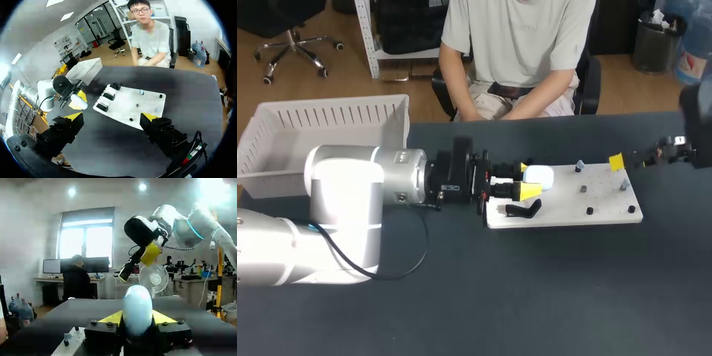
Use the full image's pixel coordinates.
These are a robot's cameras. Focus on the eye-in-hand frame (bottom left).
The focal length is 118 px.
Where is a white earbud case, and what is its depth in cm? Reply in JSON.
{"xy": [137, 300], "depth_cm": 10.1}
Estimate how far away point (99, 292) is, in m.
2.426
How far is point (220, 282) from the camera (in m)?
0.798
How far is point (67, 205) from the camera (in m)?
2.274
